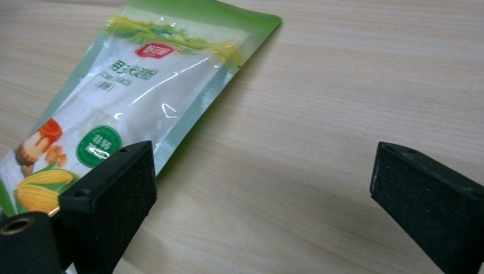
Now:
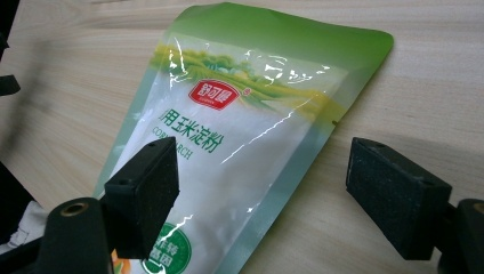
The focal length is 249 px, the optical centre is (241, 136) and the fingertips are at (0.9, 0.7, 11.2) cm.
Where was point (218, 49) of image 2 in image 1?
[163, 20]
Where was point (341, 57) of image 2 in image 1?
[247, 26]
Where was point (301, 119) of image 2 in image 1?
[216, 59]
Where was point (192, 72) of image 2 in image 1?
[140, 37]
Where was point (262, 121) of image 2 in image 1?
[188, 62]
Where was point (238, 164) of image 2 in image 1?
[166, 88]
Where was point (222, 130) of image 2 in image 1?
[157, 68]
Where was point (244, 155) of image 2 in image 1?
[172, 81]
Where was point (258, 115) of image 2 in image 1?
[186, 59]
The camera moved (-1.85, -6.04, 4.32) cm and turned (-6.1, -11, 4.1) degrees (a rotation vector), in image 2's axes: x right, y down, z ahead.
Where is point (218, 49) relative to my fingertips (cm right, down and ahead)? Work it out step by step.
Match in image 1: (163, 20)
Lens distortion: small
With the camera's turn undone = (163, 20) rotated by (6.1, 11, -4.1) degrees = (201, -4)
Disparity in y = -4 - 49 = -53 px
Pixels from centre = -4 - 136 = -140 px
Depth = (focal length * move down - pixels from centre * move ahead) / disparity = (249 * (-6.04) - (-140) * 4.32) / (-53) = (-1503.96 - (-604.8)) / (-53) = -899.16 / (-53) = 17.0 cm
Right of the camera = (x - centre x) * depth / focal length = (218 - 241) * 17.0 / 249 = -1.6 cm
Down from the camera = (y - centre y) * depth / focal length = (49 - 136) * 17.0 / 249 = -5.9 cm
Offset = (right, down, depth) - fingertips = (-1.6, -5.9, 17.0) - (0.9, 0.7, 11.2) = (-2.5, -6.6, 5.8) cm
Between the fingers? no
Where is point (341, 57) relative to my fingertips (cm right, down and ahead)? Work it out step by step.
Match in image 1: (247, 26)
Lens distortion: small
With the camera's turn undone = (247, 26) rotated by (6.1, 11, -4.1) degrees = (288, -12)
Disparity in y = -12 - 57 = -69 px
Pixels from centre = -12 - 136 = -148 px
Depth = (focal length * move down - pixels from centre * move ahead) / disparity = (249 * (-6.04) - (-148) * 4.32) / (-69) = (-1503.96 - (-639.36)) / (-69) = -864.6 / (-69) = 12.5 cm
Right of the camera = (x - centre x) * depth / focal length = (341 - 241) * 12.5 / 249 = 5.0 cm
Down from the camera = (y - centre y) * depth / focal length = (57 - 136) * 12.5 / 249 = -4.0 cm
Offset = (right, down, depth) - fingertips = (5.0, -4.0, 12.5) - (0.9, 0.7, 11.2) = (4.1, -4.7, 1.3) cm
Between the fingers? no
